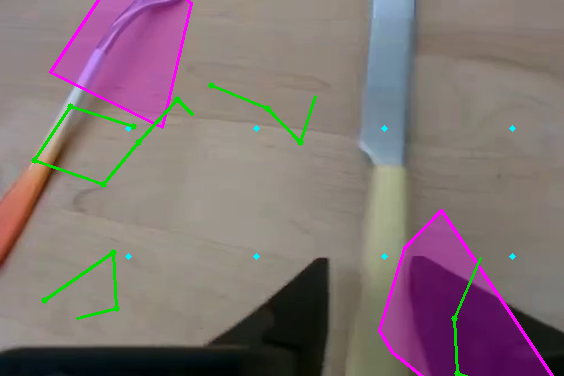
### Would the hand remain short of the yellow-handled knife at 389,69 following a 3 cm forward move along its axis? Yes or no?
yes

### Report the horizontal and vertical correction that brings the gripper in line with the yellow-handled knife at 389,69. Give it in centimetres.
right: 1.1 and up: 5.6

